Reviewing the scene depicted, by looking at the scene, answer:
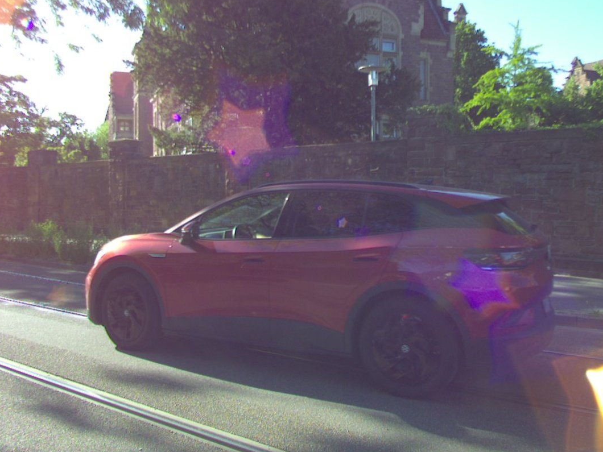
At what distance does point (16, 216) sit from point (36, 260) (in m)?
8.91

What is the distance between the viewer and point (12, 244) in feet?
43.5

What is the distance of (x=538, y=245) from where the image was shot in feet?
12.6

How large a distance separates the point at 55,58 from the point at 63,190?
15.8ft

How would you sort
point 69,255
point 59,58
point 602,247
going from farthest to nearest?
point 59,58 → point 69,255 → point 602,247

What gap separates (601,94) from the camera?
70.1 meters

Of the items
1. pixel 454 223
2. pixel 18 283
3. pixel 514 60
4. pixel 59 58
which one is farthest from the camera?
pixel 514 60

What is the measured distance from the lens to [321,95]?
711 inches

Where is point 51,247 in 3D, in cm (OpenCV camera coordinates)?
(-565, 45, 1275)

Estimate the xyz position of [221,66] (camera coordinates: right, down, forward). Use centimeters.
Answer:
(-262, -508, 1819)

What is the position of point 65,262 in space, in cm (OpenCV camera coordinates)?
(-485, 73, 1160)

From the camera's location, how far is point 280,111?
18573 millimetres

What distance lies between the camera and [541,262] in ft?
12.5

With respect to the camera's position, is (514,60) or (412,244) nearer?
(412,244)

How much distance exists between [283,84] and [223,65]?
2311 mm

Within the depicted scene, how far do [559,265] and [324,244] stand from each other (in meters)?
1.69

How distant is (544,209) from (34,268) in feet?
35.2

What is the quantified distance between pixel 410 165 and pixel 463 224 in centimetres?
651

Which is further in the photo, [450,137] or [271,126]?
[271,126]

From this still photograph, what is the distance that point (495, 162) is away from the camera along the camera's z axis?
9.82 metres

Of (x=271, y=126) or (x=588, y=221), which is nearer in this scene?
(x=588, y=221)

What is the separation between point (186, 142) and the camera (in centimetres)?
2231

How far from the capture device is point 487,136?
979 cm
